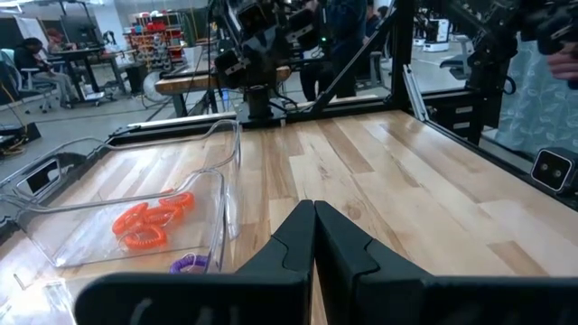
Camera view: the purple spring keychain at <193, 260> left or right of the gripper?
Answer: Left.
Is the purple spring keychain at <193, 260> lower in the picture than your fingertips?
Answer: Yes.
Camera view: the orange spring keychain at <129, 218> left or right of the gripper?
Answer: Left.
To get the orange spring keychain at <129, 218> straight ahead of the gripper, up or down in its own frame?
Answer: Down.
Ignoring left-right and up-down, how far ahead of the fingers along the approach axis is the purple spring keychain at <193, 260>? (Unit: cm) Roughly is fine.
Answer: Around 17 cm.
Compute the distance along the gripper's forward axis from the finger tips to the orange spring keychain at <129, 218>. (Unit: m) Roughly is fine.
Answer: Around 0.26 m.
